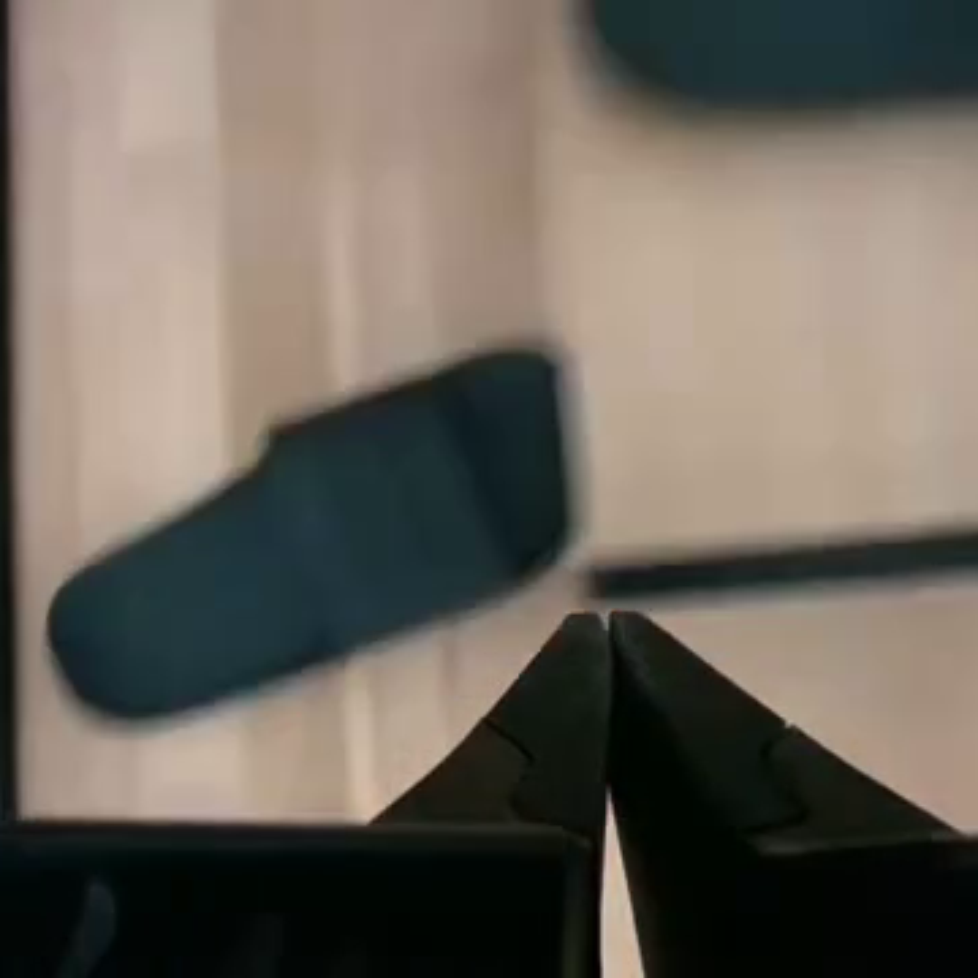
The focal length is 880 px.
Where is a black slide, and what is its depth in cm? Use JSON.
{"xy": [389, 520], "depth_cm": 32.2}
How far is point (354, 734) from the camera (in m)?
0.372
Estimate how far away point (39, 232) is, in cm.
40.6
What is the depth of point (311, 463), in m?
0.323
